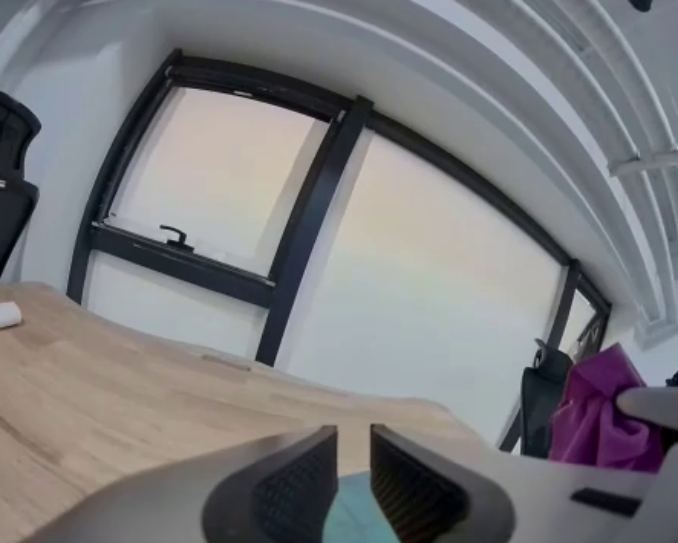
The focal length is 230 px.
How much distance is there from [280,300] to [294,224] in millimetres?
277

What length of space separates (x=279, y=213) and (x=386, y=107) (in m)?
0.629

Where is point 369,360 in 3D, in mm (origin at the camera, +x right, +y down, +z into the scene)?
(133, 386, 948)

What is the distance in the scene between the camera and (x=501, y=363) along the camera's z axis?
108.2 centimetres

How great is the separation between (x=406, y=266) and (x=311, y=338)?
511mm

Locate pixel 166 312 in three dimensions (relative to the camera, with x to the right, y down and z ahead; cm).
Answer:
(-68.0, 13.7, 78.6)

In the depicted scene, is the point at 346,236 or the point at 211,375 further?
the point at 346,236

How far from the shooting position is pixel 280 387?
0.455m

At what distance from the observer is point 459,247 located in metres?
1.044

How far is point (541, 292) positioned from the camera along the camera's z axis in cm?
115.3

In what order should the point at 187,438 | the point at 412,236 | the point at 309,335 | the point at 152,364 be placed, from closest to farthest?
the point at 187,438
the point at 152,364
the point at 309,335
the point at 412,236

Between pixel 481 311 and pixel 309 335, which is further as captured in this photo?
pixel 481 311

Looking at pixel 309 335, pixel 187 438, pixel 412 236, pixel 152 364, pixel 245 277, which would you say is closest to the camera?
pixel 187 438

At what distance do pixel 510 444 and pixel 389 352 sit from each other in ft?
3.811

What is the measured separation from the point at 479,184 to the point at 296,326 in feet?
3.596

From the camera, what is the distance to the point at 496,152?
2.728ft

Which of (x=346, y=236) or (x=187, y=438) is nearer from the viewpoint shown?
(x=187, y=438)

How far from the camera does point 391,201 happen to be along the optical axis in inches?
38.93

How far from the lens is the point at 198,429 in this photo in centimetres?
24.5

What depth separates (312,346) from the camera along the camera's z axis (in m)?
0.909

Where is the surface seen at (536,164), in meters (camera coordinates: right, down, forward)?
(0.798, -0.485, 0.757)

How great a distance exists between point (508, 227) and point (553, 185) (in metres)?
0.352

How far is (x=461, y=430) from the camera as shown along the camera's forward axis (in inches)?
18.42
